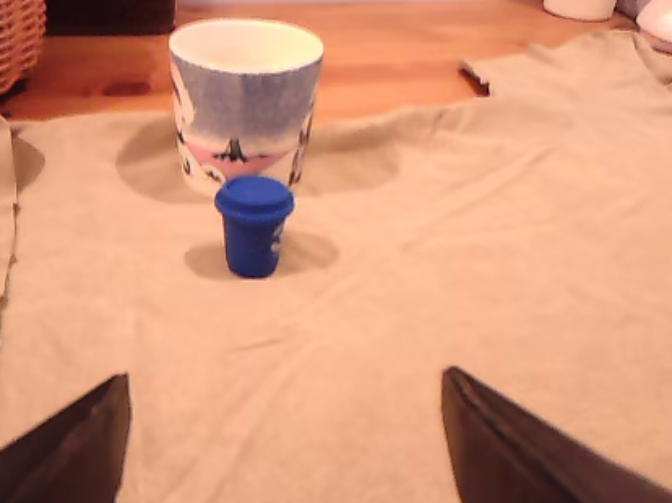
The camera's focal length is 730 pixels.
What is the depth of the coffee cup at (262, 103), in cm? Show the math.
Actual span ~ 7.4 cm
Opposite edges: (174, 109), (315, 100)
Apparent span = sqrt((315 - 174)**2 + (109 - 100)**2) = 141 px
Depth = focal length * actual span / apparent span = 730 * 7.4 / 141 = 38.3 cm
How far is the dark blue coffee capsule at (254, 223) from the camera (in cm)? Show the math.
Actual span ~ 4.7 cm
Opposite edges: (254, 176), (254, 278)
Apparent span = 278 - 176 = 102 px
Depth = focal length * actual span / apparent span = 730 * 4.7 / 102 = 33.6 cm
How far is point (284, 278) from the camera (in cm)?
34.2
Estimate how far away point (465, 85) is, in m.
0.577
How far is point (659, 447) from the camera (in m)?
0.267
